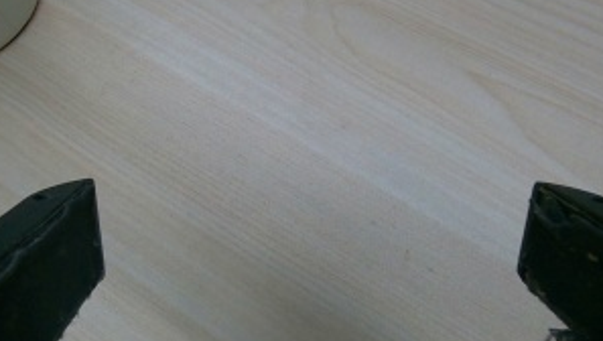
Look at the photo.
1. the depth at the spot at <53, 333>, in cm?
7.0 centimetres.
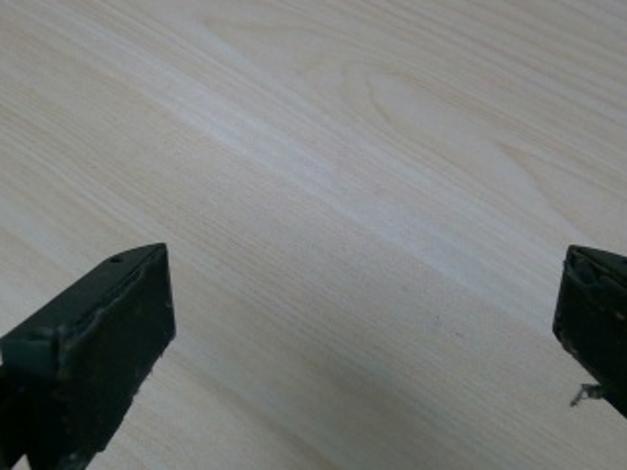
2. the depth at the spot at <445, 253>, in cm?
17.3 centimetres.
